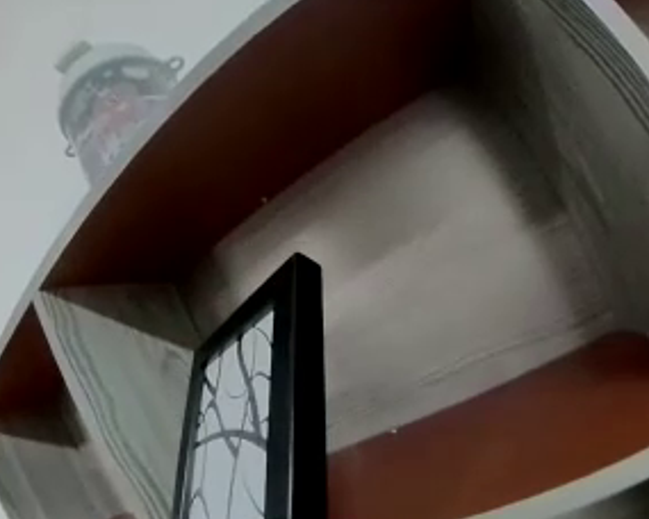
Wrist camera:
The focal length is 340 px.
The red shelf board at x=559, y=433 is at a depth of 0.12 m.
From the camera's viewpoint, the closer of the surface at x=46, y=399 and the surface at x=206, y=199 is the surface at x=206, y=199.
The surface at x=486, y=463 is at a depth of 0.13 m.
As the crow flies, the surface at x=206, y=199 to the red shelf board at x=559, y=433 is 0.24 m.
The range from the camera to the surface at x=424, y=206 is 0.24 m.
The camera is separated from the surface at x=267, y=233 by 0.28 m.
